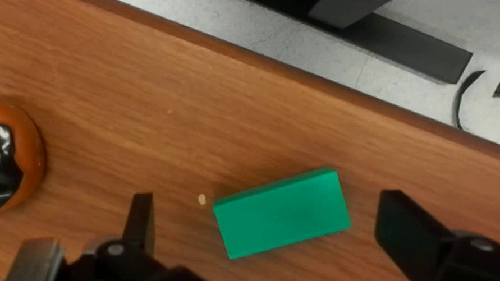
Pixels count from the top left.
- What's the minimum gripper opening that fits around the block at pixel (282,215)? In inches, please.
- roughly 1.2 in
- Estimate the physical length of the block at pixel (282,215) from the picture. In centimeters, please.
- roughly 6.0 cm
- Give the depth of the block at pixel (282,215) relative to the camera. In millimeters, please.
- roughly 194 mm
